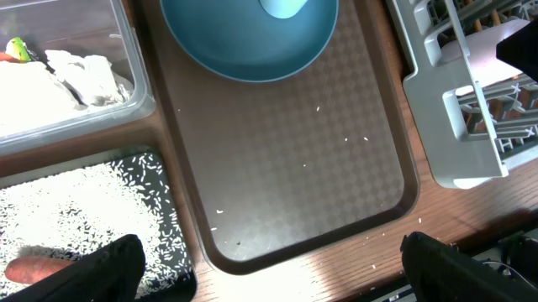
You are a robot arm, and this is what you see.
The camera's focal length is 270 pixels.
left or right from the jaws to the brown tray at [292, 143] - right
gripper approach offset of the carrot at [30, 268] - 0.126 meters
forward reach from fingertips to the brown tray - 0.254 meters
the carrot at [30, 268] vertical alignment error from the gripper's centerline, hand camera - 0.160 meters down
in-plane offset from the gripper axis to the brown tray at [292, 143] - 0.027 meters right, then 0.076 meters down
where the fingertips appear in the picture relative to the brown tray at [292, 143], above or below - below
